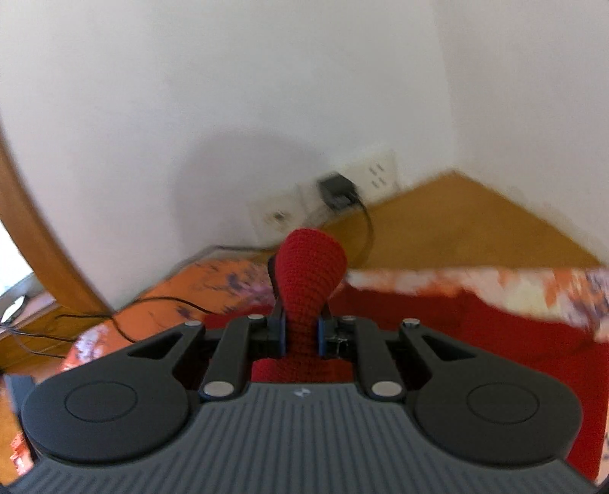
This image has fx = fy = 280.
Of the spot at (506, 318) and the spot at (139, 73), the shallower in depth is the spot at (506, 318).
In the real scene, the spot at (139, 73) and the spot at (222, 143) are separated by 17.4 cm, point to point.
The depth of the spot at (222, 143) is 40.0 cm.
In this image, the depth of the spot at (393, 67) is roughly 40.9 cm.
As for the spot at (100, 112) and the spot at (132, 433), the farther away is the spot at (100, 112).
The camera sees the spot at (238, 293) at a depth of 41.5 cm.
